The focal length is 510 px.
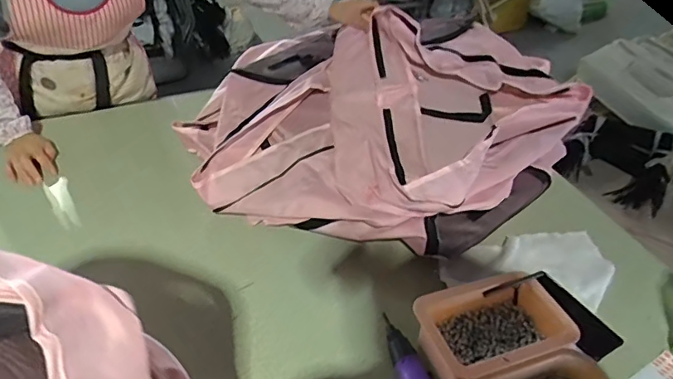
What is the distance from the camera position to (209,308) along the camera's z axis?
82.4cm

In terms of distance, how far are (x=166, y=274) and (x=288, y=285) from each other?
0.694ft

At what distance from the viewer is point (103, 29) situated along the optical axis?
1.112 m

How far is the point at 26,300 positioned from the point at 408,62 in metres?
0.925

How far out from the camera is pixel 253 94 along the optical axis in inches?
43.70

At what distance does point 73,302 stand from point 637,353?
2.707ft

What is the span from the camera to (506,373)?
0.675m

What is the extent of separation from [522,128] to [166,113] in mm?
852

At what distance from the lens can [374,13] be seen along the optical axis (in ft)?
3.804

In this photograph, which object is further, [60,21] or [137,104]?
[137,104]

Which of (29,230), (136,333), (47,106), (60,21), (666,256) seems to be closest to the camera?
(136,333)

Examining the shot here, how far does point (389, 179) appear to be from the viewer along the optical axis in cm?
90.0

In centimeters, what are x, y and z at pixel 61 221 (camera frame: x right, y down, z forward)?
(-51.1, 6.0, 94.9)

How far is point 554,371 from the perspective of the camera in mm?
720

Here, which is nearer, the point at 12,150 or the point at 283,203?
the point at 283,203

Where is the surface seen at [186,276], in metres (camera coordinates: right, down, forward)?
(-0.255, 0.149, 0.873)

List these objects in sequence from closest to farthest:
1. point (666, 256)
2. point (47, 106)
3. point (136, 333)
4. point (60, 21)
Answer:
point (136, 333) → point (60, 21) → point (47, 106) → point (666, 256)

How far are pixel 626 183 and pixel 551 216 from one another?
1.633 m

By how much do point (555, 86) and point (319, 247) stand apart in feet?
1.891

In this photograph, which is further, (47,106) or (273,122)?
(47,106)

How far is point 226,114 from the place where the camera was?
1086 millimetres

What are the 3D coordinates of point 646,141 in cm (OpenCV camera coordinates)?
(153.1, -23.8, 252.7)

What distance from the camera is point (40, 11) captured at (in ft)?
3.312
